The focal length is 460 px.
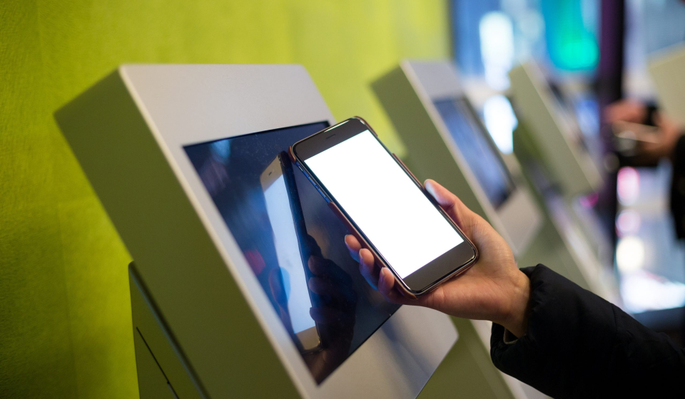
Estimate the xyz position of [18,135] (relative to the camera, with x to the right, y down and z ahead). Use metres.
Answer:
(-0.35, -0.07, 0.49)

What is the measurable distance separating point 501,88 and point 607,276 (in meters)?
1.22

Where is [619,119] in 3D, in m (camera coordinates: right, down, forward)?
(1.04, -0.30, 1.72)

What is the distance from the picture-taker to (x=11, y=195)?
0.49m

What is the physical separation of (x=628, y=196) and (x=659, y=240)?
0.34 meters

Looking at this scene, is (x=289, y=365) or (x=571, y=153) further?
(x=571, y=153)

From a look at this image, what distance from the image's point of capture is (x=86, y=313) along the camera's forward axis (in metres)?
0.57

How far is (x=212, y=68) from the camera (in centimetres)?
40

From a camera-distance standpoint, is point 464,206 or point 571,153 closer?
point 464,206

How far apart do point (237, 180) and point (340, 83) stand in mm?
835

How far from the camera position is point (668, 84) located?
1.54 metres

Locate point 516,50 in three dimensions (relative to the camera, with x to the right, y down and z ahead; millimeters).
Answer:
(989, -843, 2607)

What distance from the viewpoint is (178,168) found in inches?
12.5

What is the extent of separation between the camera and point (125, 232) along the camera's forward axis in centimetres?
35

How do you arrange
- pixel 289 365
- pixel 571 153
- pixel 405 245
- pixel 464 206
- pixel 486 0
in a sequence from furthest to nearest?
pixel 486 0
pixel 571 153
pixel 464 206
pixel 405 245
pixel 289 365

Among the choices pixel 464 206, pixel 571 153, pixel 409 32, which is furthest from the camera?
pixel 409 32

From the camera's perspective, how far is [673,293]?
2570 mm

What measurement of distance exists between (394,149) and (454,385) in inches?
35.3

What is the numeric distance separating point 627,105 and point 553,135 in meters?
0.70

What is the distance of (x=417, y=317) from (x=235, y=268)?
27 centimetres

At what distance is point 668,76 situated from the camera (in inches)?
58.8

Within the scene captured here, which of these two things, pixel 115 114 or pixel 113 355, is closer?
pixel 115 114

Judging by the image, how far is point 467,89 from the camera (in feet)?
6.73
